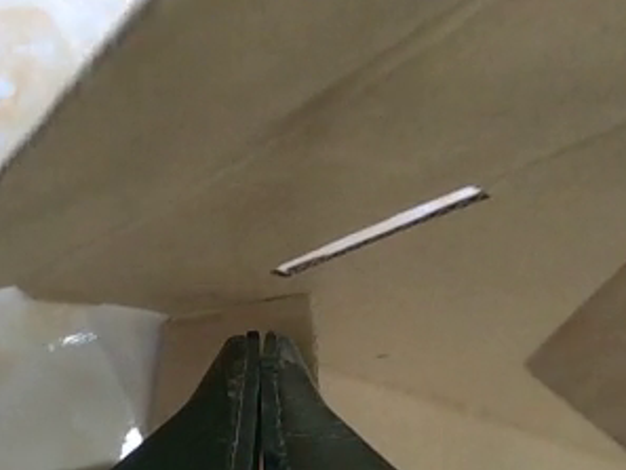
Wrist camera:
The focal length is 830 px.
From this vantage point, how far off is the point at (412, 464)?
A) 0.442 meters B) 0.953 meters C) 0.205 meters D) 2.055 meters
C) 0.205 meters
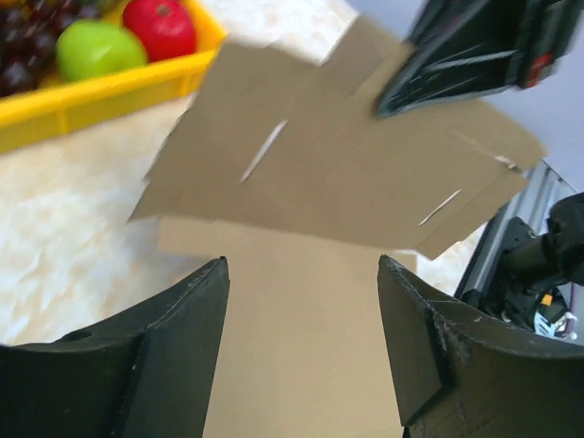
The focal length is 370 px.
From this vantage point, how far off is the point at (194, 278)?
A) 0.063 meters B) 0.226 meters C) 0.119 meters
C) 0.119 meters
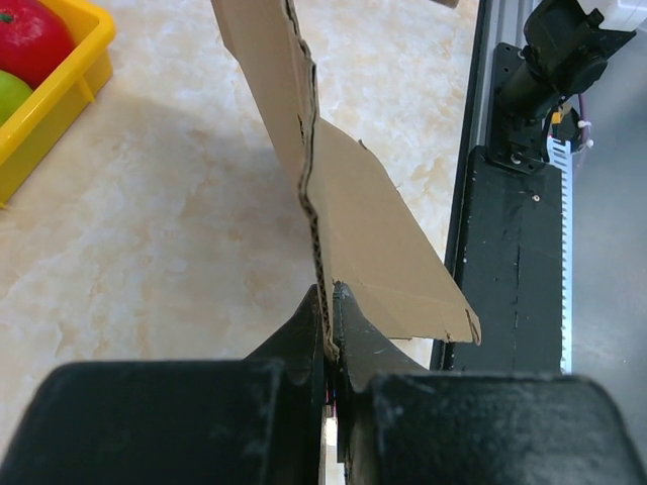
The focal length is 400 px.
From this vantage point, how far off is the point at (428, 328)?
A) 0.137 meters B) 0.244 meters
B) 0.244 meters
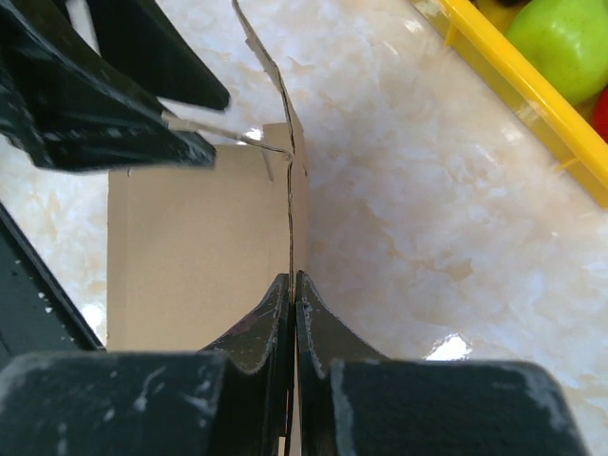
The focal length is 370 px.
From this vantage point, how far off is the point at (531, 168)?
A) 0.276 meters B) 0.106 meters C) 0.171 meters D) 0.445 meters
A) 0.276 meters
